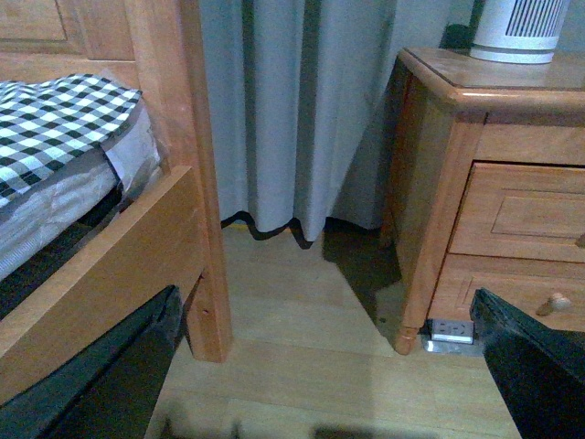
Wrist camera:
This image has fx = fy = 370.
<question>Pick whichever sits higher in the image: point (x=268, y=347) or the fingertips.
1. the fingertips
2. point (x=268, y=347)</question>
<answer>1</answer>
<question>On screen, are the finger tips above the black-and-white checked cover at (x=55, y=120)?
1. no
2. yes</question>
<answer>1</answer>
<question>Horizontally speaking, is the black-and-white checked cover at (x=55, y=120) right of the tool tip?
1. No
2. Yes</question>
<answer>1</answer>
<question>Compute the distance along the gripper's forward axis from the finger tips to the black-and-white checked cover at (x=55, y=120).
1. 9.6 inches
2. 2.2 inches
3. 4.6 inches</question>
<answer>1</answer>
